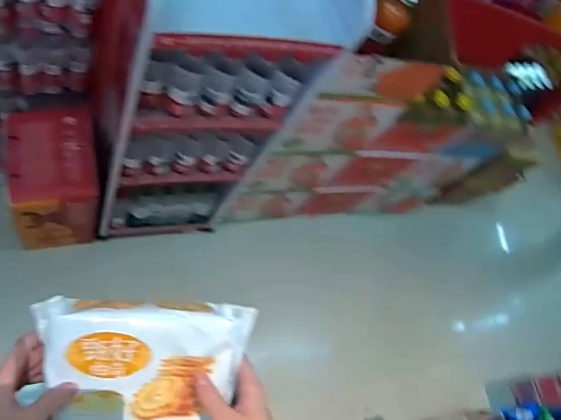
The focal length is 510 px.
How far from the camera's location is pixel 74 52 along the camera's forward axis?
105.5 centimetres

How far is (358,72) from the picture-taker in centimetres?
93.6

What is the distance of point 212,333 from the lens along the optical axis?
17.56 inches

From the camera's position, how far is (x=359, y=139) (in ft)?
4.30

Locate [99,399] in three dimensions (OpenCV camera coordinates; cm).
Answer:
(-16.6, 17.3, 42.0)

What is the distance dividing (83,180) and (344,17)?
0.73 metres

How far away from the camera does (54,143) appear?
3.811ft

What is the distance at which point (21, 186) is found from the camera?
1.12 m

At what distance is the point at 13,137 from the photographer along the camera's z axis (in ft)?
3.76

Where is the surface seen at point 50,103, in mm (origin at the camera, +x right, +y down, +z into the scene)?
(-572, -297, 1187)

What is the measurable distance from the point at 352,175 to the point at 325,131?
0.36m

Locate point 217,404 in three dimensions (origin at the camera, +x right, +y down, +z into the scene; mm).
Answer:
(-56, 181, 445)

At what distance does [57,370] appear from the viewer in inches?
15.75

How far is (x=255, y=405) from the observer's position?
17.78 inches

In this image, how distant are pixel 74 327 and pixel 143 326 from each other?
6.0 centimetres
